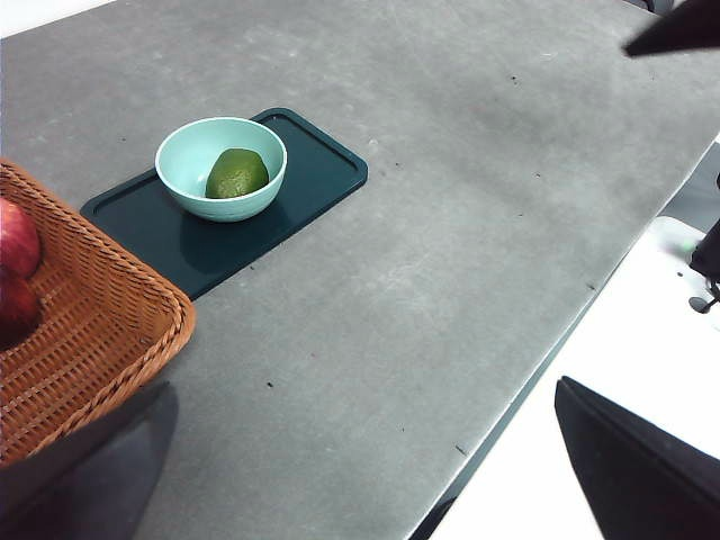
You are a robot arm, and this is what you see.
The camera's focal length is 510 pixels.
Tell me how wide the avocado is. ~56 mm
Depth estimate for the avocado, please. ~508 mm
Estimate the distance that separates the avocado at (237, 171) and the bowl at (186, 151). ~59 mm
